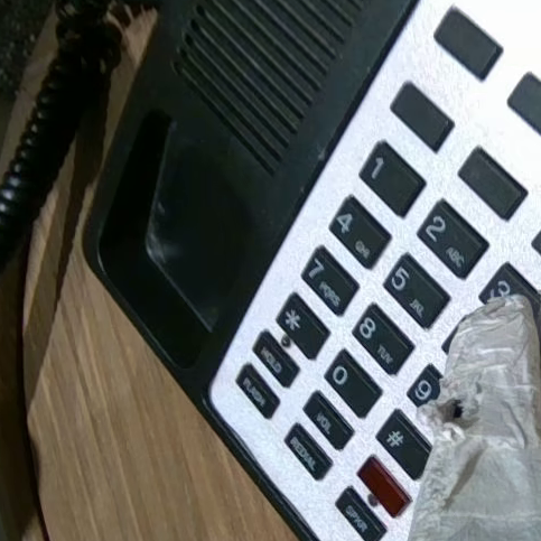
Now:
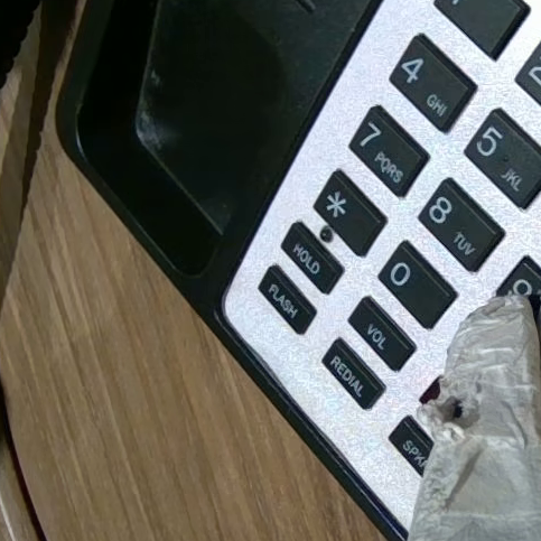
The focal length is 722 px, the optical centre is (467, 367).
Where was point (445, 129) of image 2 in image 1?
[369, 266]
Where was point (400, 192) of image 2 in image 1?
[338, 312]
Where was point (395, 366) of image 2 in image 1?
[339, 447]
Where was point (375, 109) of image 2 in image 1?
[320, 249]
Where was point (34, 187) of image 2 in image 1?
[65, 284]
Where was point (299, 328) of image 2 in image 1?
[267, 414]
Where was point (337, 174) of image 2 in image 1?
[293, 296]
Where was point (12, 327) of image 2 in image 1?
[43, 401]
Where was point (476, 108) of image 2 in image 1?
[391, 252]
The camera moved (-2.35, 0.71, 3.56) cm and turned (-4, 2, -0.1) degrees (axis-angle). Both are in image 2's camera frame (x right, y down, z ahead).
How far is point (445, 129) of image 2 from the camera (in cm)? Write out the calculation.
In image 1: (369, 266)
Lens distortion: small
Without the rotation = (369, 266) rotated by (4, -2, 0.1) degrees = (342, 213)
Parallax in x = 342 − 445 = -103 px
Pixels from centre = 342 − 467 = -125 px
Depth = (focal length × move right − pixels from centre × move ahead) / parallax = (722 × (-2.35) − (-125) × 3.56) / (-103) = (-1696.7 − (-445)) / (-103) = -1251.7 / (-103) = 12.2 cm
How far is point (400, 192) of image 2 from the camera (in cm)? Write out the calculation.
In image 1: (338, 312)
Lens distortion: small
Without the rotation = (338, 312) rotated by (4, -2, 0.1) degrees = (311, 260)
Parallax in x = 311 − 400 = -89 px
Pixels from centre = 311 − 467 = -156 px
Depth = (focal length × move right − pixels from centre × move ahead) / parallax = (722 × (-2.35) − (-156) × 3.56) / (-89) = (-1696.7 − (-555.36)) / (-89) = -1141.34 / (-89) = 12.8 cm
